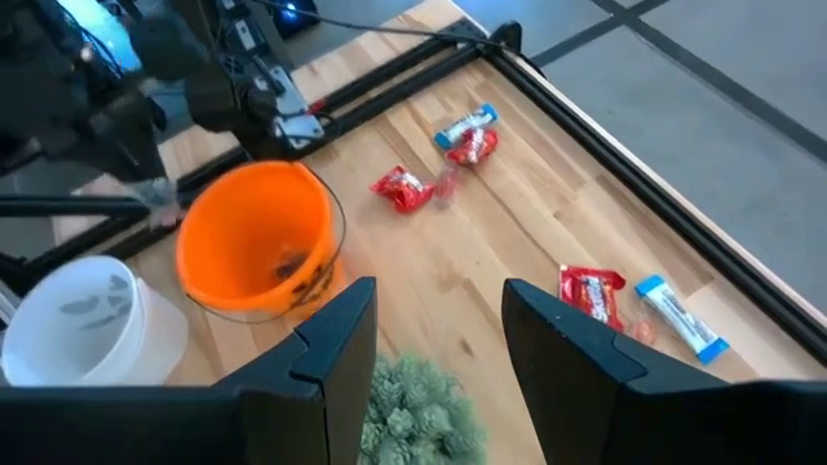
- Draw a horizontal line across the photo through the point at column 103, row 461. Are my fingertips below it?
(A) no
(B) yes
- (A)
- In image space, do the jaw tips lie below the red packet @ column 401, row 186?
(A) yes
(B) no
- (A)
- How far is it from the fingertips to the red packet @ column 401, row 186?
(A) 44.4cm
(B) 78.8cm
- (A)
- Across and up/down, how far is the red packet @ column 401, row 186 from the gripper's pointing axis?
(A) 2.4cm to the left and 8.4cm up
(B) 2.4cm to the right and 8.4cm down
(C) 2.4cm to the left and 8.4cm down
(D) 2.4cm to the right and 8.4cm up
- (C)
